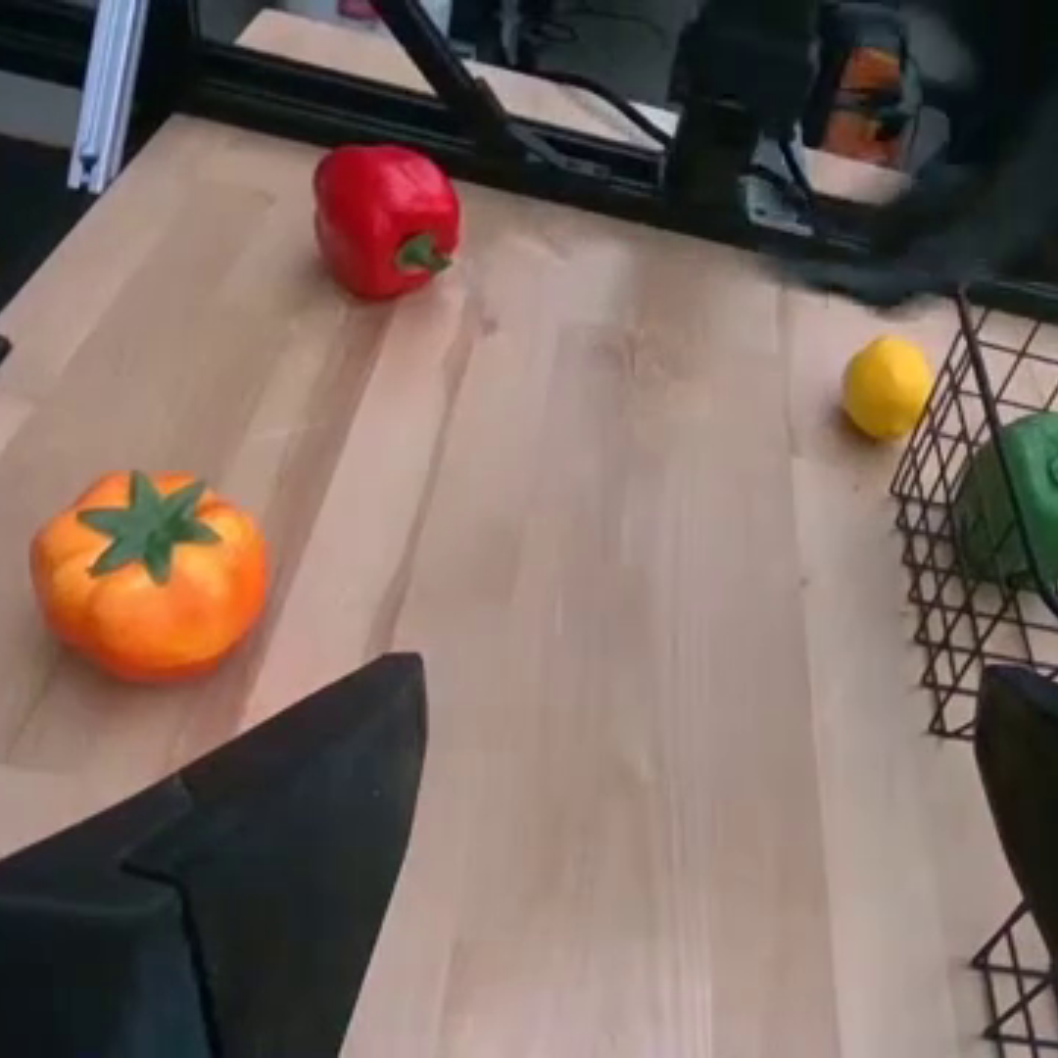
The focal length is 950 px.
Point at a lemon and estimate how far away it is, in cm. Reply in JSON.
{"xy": [889, 371], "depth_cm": 54.2}
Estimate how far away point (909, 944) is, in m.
0.365
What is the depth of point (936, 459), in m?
0.568
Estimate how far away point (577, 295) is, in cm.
59.6
